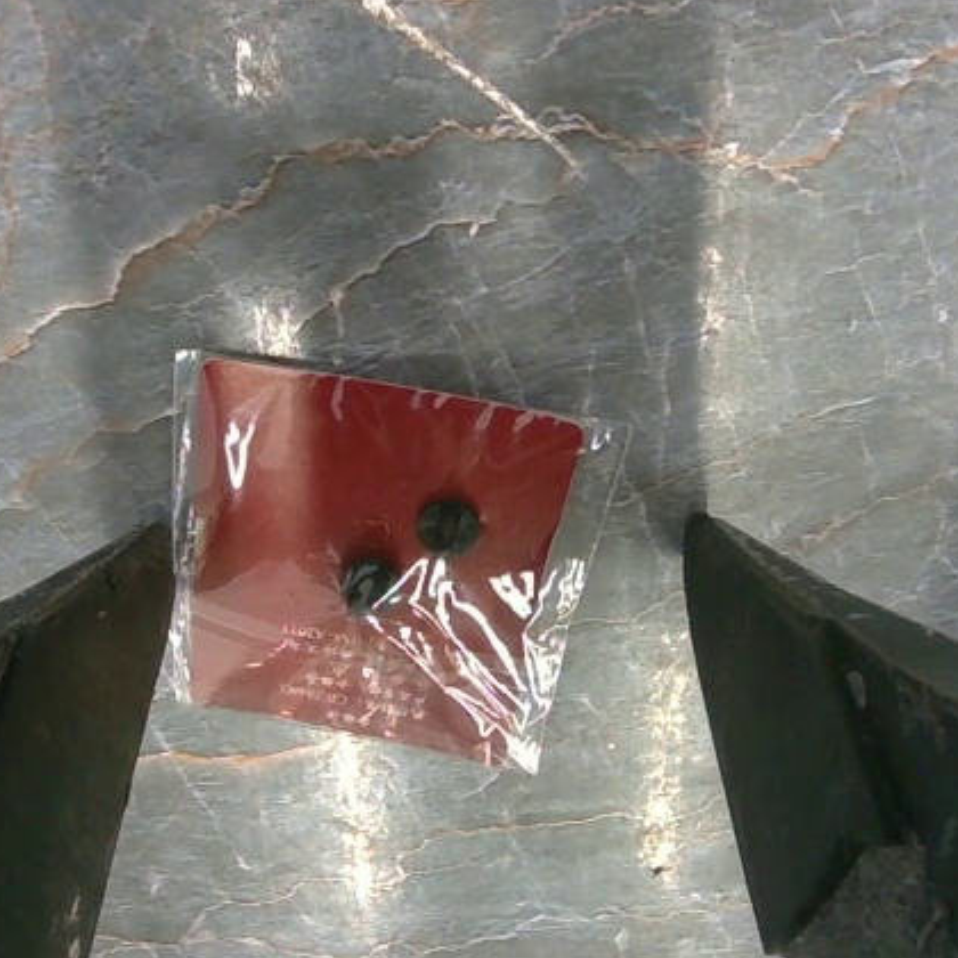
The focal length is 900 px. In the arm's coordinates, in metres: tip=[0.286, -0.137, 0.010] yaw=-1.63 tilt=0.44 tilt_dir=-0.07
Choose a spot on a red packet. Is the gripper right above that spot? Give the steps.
Red packet: pixel (382, 575)
Where the gripper would land: (424, 547)
Offset right in the image ≈ -0.008 m
Offset up in the image ≈ -0.005 m
Image right, in the arm's axes = (cos(yaw), sin(yaw)) = (cos(-1.63), sin(-1.63)) = (-0.059, -0.998)
Image up, in the arm's axes = (-sin(yaw), cos(yaw)) = (0.998, -0.059)
Move = offset right · image right + offset up · image up = -0.008 · (-0.059, -0.998) + (-0.005) · (0.998, -0.059) = (-0.005, 0.008) m
Target = tip + move = (0.286, -0.137) + (-0.005, 0.008) = (0.281, -0.129) m
Distance to move = √((-0.005)² + 0.008²) = 0.009 m
Lined up (within 0.02 m)? 0.009 < 0.02, so yes
